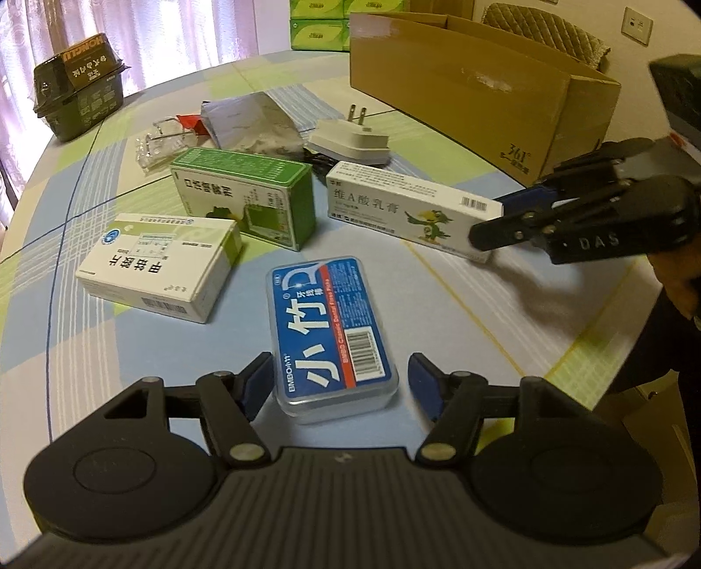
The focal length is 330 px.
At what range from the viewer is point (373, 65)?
0.381m

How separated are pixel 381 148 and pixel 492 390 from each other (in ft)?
0.822

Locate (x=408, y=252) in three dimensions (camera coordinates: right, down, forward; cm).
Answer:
(4.6, -2.0, 22.9)

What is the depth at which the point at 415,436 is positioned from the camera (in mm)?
149

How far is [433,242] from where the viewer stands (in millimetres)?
227

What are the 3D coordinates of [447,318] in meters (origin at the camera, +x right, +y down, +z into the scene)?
(0.064, 0.024, 0.194)

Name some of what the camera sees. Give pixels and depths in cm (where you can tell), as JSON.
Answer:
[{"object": "dark food tub", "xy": [79, 88]}, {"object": "silver pouch", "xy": [249, 117], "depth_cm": 27.2}, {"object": "cream box", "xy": [412, 210], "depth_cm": 21.5}, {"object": "open cardboard box", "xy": [460, 88], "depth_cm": 28.8}, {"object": "blue dental floss box", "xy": [332, 332], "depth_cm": 14.7}, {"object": "green carton", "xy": [249, 197], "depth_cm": 20.5}]

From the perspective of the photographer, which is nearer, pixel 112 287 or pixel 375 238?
pixel 112 287

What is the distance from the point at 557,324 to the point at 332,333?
6.20 inches

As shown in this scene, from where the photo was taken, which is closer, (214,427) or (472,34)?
(214,427)

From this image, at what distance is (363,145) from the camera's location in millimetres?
266

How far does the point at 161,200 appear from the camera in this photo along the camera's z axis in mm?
275

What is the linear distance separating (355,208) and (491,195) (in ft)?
0.453

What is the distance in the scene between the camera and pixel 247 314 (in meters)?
0.196

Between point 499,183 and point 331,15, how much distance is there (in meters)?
0.578

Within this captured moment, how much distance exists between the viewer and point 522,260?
22.5cm

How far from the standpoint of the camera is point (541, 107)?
0.727ft

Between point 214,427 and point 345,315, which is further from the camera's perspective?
point 345,315
